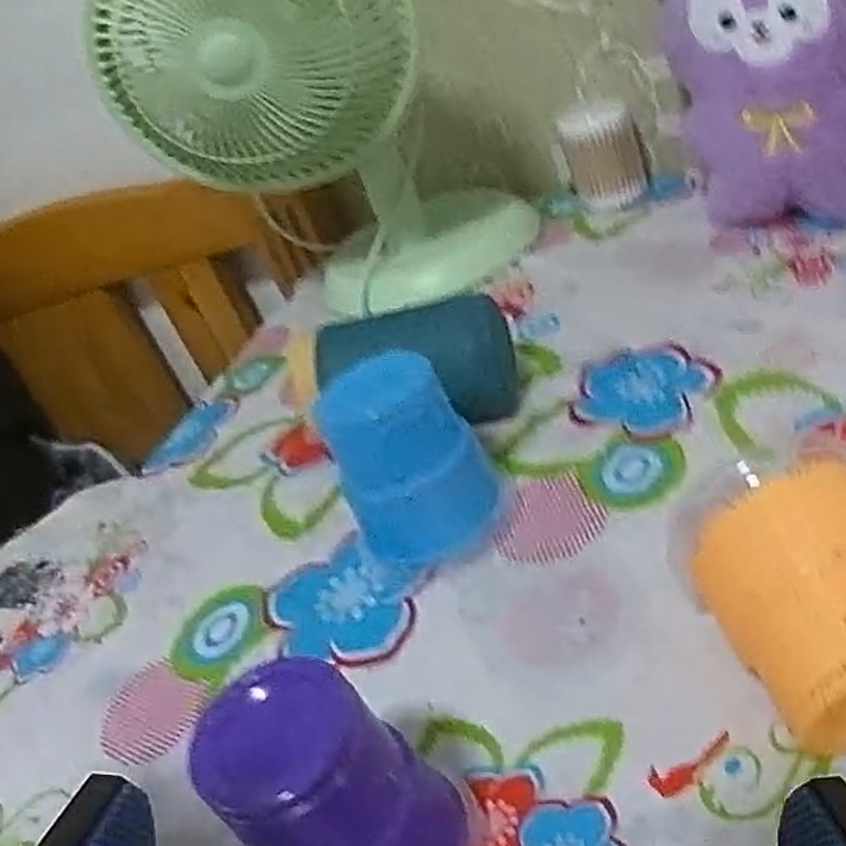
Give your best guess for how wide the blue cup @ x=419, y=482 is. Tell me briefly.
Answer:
Roughly 6.0 cm.
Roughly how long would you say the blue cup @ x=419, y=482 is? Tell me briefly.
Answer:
Estimated 9.1 cm.
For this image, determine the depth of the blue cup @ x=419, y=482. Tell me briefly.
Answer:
Estimated at 35.1 cm.
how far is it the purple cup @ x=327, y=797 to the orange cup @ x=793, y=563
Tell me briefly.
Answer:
Somewhere around 14.7 cm.
